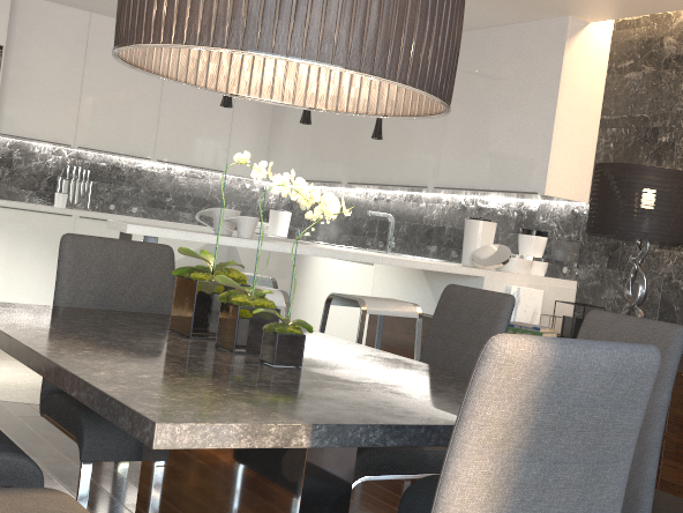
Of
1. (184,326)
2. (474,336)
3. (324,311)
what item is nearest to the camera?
(184,326)

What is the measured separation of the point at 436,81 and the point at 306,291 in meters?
5.06

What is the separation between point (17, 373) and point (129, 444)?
3656mm

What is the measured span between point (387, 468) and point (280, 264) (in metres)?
4.85

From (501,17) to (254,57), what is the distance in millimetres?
4139

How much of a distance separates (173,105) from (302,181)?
6072 mm

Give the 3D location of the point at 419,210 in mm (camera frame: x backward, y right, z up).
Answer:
(-7397, 570, 332)

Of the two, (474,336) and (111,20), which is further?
(111,20)

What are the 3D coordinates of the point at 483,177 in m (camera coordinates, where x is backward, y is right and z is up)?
(-6.24, 0.88, 0.49)

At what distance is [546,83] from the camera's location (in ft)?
19.1

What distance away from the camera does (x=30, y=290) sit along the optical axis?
7.80 meters

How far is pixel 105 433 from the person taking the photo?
116 inches

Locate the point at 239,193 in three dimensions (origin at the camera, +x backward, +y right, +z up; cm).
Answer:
(-918, -88, 55)

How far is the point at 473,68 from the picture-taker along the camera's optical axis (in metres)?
6.46

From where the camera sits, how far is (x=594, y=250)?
5822 mm

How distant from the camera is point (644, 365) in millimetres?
1579

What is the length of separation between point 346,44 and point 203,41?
0.95 feet

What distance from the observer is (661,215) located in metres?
4.77

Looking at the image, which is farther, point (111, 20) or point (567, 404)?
point (111, 20)

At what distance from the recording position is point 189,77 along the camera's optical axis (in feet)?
8.84

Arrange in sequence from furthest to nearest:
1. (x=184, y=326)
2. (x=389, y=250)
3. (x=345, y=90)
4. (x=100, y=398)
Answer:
(x=389, y=250) → (x=184, y=326) → (x=345, y=90) → (x=100, y=398)

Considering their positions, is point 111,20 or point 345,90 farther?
point 111,20

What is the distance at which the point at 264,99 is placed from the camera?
2.89 m
